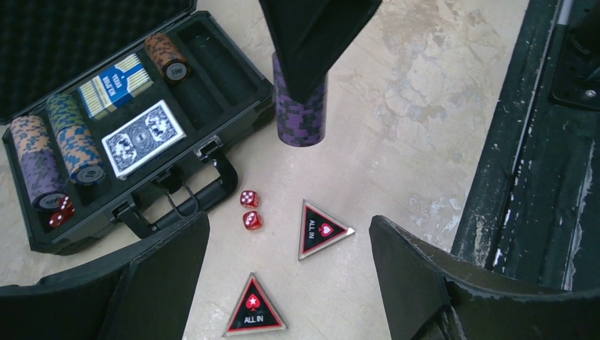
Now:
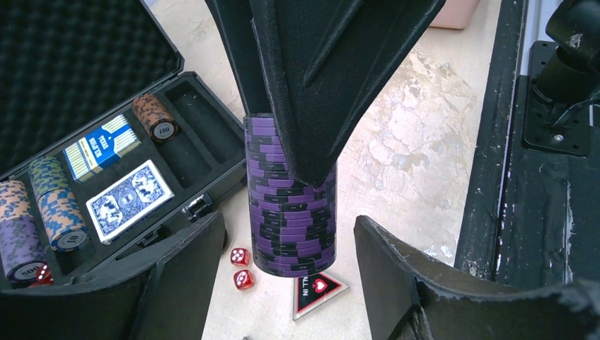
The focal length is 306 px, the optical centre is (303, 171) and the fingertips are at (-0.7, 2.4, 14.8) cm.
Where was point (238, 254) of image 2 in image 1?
[248, 196]
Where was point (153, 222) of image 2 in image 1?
[166, 160]
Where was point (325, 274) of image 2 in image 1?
[331, 219]
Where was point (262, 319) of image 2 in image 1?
[269, 257]
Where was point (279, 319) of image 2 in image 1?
[284, 258]
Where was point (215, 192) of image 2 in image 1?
[227, 134]
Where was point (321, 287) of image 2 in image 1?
[327, 232]
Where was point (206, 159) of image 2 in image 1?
[219, 101]
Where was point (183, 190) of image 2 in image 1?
[195, 131]
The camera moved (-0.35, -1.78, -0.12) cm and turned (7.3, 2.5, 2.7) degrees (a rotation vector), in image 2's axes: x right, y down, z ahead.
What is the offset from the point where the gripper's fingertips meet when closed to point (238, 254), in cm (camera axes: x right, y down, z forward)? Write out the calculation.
Same point in image 1: (248, 196)
Lens distortion: small
Without the rotation = (248, 196) rotated by (-7.3, -2.5, -2.7) degrees = (235, 239)
Disparity in y = 239 − 254 = -15 px
Pixels from centre = 239 − 171 = 68 px
Depth = (focal length × move down − pixels from centre × move ahead) ÷ disparity = (306 × (-1.78) − 68 × (-0.12)) ÷ (-15) = (-544.68 − (-8.16)) ÷ (-15) = -536.52 ÷ (-15) = 35.8 cm
Right of the camera = (x − centre x) × depth ÷ focal length = (238 − 303) × 35.8 ÷ 306 = -7.6 cm
Down from the camera = (y − centre y) × depth ÷ focal length = (254 − 171) × 35.8 ÷ 306 = 9.7 cm
Offset = (right, down, depth) − fingertips = (-7.6, 9.7, 35.8) − (-0.7, 2.4, 14.8) = (-6.9, 7.3, 21.0) cm
Between the fingers? no
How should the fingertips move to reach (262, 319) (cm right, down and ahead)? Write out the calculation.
Same point in image 1: (269, 257)
Lens distortion: small
Without the rotation = (269, 257) rotated by (-7.3, -2.5, -2.7) degrees = (259, 303)
Disparity in y = 303 − 319 = -16 px
Pixels from centre = 303 − 171 = 132 px
Depth = (focal length × move down − pixels from centre × move ahead) ÷ disparity = (306 × (-1.78) − 132 × (-0.12)) ÷ (-16) = (-544.68 − (-15.84)) ÷ (-16) = -528.84 ÷ (-16) = 33.1 cm
Right of the camera = (x − centre x) × depth ÷ focal length = (262 − 303) × 33.1 ÷ 306 = -4.4 cm
Down from the camera = (y − centre y) × depth ÷ focal length = (319 − 171) × 33.1 ÷ 306 = 16.0 cm
Offset = (right, down, depth) − fingertips = (-4.4, 16.0, 33.1) − (-0.7, 2.4, 14.8) = (-3.7, 13.6, 18.3) cm
Between the fingers? no
